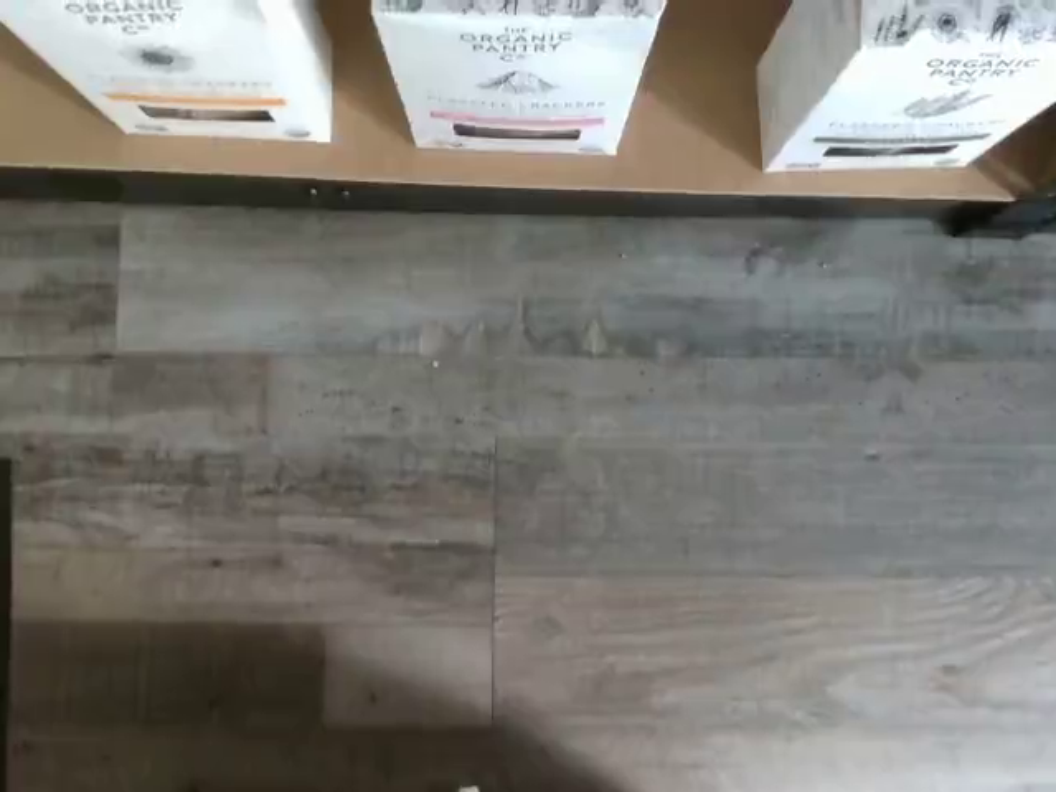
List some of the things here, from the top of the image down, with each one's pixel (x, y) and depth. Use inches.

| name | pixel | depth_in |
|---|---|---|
| white cracker box | [212, 68] | 19.2 |
| white cracker box | [558, 76] | 18.6 |
| white cracker box | [843, 83] | 17.8 |
| brown wooden shelf | [693, 129] | 23.6 |

